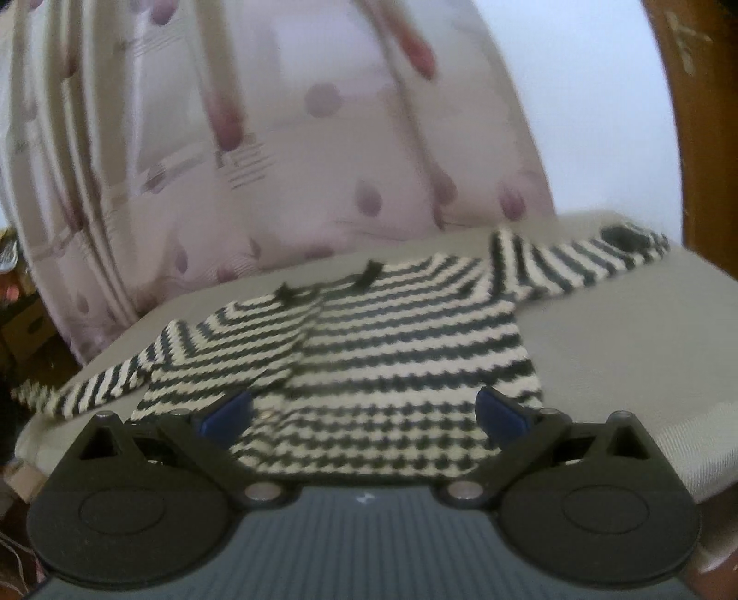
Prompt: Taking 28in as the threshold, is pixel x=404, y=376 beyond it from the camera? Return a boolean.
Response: false

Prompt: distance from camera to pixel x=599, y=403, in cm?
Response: 21.9cm

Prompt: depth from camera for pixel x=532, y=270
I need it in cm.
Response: 44.4cm

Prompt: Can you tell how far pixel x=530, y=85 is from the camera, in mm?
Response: 551mm

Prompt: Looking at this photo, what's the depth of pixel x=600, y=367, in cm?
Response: 25.1cm

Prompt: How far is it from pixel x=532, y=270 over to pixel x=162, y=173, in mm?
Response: 838mm

